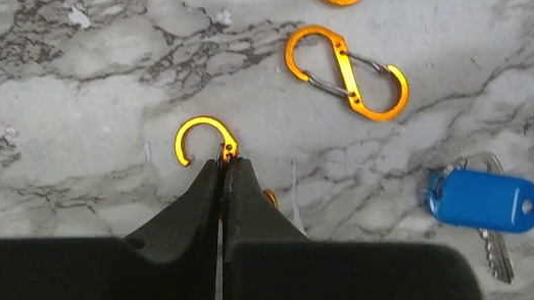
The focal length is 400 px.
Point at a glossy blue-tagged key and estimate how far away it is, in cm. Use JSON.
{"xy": [465, 197], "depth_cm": 15.2}
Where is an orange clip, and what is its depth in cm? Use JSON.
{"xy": [349, 92], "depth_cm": 15.2}
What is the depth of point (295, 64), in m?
0.15
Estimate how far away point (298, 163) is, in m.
0.16
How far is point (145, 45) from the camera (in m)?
0.15
